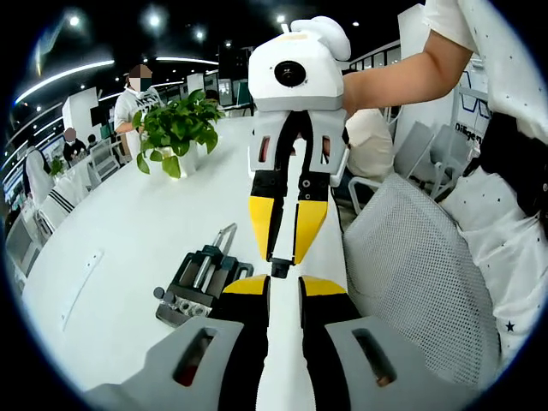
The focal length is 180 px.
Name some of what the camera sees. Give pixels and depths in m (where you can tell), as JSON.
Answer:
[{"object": "dark vise", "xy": [202, 282], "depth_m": 0.239}, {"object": "stopper", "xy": [281, 270], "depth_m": 0.129}, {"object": "grey mesh chair", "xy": [419, 273]}]

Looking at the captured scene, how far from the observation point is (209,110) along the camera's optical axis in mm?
534

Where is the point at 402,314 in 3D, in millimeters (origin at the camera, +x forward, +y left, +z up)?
(170, -165, -155)

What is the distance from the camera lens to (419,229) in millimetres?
196

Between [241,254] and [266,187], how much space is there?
22.5 cm

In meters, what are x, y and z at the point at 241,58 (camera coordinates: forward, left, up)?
(1.366, 0.405, 1.409)

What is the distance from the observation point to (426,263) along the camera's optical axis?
6.65 inches

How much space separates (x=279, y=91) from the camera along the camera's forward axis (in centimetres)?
12.5

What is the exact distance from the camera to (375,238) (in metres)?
0.28

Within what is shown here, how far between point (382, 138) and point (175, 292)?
3.352ft

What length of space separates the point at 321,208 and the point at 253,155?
2.93 inches

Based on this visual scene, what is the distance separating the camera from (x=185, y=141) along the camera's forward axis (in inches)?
20.56

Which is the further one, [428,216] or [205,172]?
[205,172]

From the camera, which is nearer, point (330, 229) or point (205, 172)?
point (330, 229)

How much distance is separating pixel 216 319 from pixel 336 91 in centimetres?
16.2

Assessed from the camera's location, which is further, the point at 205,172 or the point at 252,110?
the point at 252,110

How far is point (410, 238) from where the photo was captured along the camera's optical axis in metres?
0.21

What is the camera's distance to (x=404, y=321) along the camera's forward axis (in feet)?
0.53
